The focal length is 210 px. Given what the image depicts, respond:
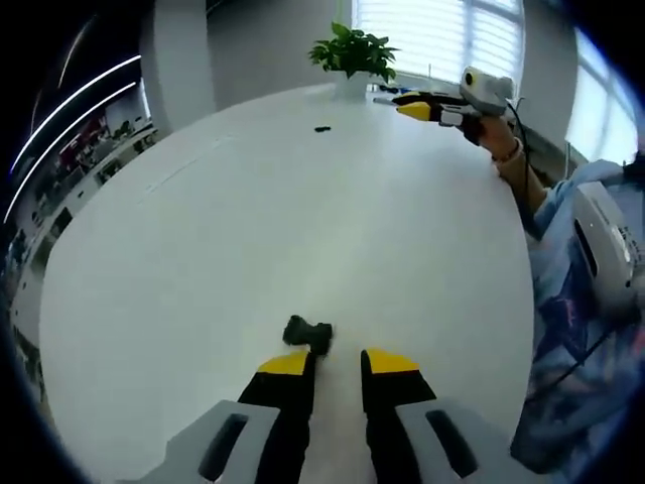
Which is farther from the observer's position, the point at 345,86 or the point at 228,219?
the point at 345,86

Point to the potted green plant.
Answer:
(353, 50)

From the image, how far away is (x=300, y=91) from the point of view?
3.056ft

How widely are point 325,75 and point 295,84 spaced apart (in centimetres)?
37.7

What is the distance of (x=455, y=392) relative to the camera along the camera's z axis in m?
0.098

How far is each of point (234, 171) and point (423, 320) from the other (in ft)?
0.999

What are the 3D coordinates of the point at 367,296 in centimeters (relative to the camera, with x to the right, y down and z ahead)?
(2.5, 3.0, 14.7)

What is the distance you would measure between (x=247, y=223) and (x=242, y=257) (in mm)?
44

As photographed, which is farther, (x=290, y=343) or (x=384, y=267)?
(x=384, y=267)

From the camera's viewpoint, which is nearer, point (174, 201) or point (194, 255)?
point (194, 255)

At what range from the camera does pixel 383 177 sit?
251 millimetres

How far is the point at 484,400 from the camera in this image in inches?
3.51

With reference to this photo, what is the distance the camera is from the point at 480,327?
0.125 metres

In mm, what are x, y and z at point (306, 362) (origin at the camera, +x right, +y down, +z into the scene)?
(-12, 51, 91)

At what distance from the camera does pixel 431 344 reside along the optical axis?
4.78 inches

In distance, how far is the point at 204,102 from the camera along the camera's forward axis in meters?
1.621

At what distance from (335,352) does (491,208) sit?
25.7 cm

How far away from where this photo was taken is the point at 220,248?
0.589 feet
